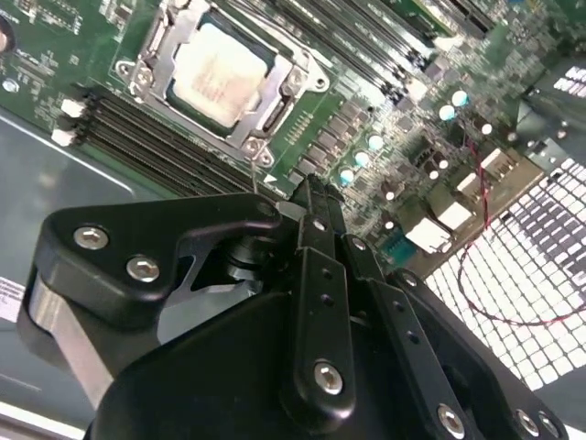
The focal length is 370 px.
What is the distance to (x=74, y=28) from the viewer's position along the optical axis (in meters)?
0.190

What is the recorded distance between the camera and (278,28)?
7.28 inches

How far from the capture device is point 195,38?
0.184 m

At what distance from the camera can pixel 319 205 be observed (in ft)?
0.449

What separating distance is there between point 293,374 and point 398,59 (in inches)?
6.96

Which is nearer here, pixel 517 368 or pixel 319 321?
pixel 319 321

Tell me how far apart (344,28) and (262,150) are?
0.079m

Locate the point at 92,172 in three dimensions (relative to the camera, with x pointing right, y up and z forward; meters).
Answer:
(-0.123, 0.028, 0.225)

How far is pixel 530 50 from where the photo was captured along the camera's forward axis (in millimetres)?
186

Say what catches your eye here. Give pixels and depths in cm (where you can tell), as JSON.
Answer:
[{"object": "thin metal rod", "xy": [254, 174], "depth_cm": 23.0}, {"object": "cpu cover", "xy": [157, 62], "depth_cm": 19.2}, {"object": "red wire", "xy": [484, 199]}]

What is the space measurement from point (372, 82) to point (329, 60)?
0.026m

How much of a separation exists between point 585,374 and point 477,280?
66mm

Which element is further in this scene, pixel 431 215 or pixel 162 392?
pixel 431 215

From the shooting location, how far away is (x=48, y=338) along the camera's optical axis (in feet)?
0.244

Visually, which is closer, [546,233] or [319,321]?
[319,321]

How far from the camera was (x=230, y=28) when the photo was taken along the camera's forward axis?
7.20 inches

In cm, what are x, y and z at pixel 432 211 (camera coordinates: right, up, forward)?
(8.5, 0.4, 21.8)

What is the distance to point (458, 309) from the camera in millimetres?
188
